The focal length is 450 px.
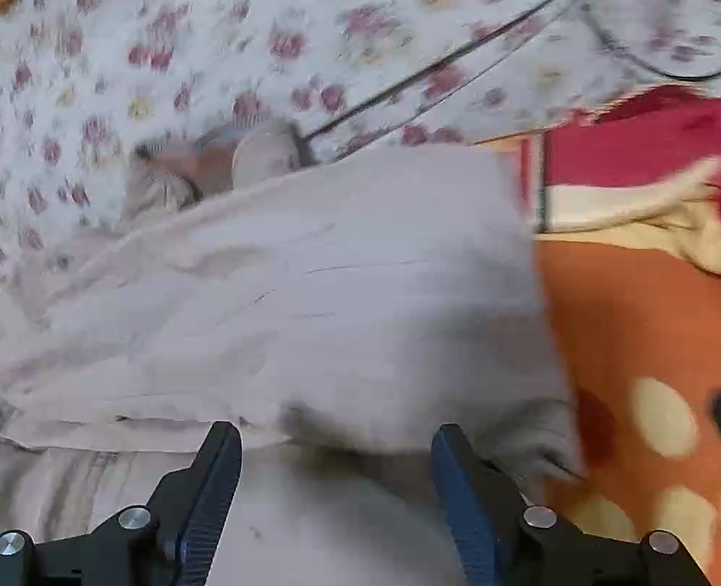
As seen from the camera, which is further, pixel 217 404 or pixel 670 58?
pixel 670 58

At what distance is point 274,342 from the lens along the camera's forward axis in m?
0.186

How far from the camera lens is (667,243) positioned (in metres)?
0.220

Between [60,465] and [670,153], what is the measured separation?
40.9 centimetres

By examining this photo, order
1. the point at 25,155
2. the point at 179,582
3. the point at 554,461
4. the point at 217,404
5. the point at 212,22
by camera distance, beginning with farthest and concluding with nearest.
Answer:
the point at 25,155
the point at 212,22
the point at 217,404
the point at 554,461
the point at 179,582

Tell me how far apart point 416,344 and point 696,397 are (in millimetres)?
137

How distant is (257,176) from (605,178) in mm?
230

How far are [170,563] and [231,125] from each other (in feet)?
1.075

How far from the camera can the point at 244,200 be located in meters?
0.247

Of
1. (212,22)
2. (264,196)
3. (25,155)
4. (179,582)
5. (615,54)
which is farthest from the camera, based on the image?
(25,155)

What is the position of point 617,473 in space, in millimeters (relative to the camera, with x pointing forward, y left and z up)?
(145, -104, -70)

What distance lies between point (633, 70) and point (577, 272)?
205 millimetres

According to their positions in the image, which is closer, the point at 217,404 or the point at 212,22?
the point at 217,404

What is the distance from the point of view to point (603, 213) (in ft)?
0.771

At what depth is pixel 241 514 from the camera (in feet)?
0.529

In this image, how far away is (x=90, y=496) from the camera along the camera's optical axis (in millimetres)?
182

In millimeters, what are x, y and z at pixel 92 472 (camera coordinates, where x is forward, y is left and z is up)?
(192, 143, -96)

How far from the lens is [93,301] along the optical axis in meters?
0.243

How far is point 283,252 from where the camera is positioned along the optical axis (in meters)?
0.216

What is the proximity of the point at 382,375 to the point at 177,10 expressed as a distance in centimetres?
36.4

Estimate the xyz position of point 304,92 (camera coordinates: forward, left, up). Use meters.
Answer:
(0.315, 0.041, 0.155)

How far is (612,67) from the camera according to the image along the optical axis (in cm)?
28.2

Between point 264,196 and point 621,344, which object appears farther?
point 264,196
